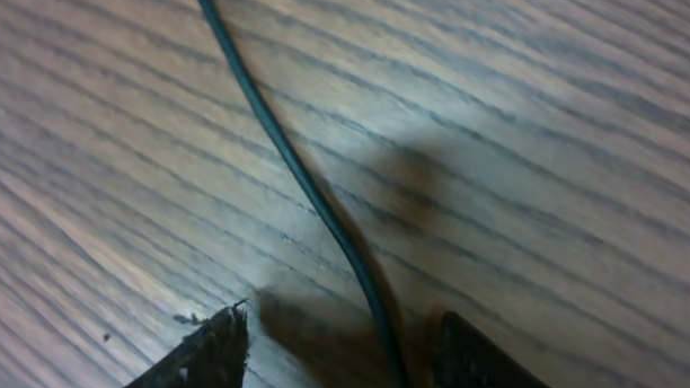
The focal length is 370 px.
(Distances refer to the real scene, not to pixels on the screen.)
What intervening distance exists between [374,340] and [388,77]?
74 millimetres

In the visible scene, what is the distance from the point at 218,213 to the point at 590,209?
0.104 metres

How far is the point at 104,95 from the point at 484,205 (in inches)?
4.71

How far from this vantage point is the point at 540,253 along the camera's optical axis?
0.098 metres

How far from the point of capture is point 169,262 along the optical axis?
11.2cm

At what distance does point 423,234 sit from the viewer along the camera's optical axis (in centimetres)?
10.2

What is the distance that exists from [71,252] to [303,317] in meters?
0.078

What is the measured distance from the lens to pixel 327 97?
105 millimetres

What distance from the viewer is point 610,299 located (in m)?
0.095

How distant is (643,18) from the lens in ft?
0.310

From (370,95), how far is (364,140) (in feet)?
0.042

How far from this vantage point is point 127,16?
114mm

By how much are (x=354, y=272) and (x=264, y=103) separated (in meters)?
0.055

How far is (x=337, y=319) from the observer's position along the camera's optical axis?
10.5cm

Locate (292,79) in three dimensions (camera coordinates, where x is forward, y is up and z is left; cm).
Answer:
(10.7, 3.3, 1.5)

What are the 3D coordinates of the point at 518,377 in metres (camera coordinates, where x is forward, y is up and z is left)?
(0.061, -0.031, -0.029)

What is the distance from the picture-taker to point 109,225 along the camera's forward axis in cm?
11.4

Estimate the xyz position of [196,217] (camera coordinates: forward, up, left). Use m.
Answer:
(0.110, -0.007, 0.045)
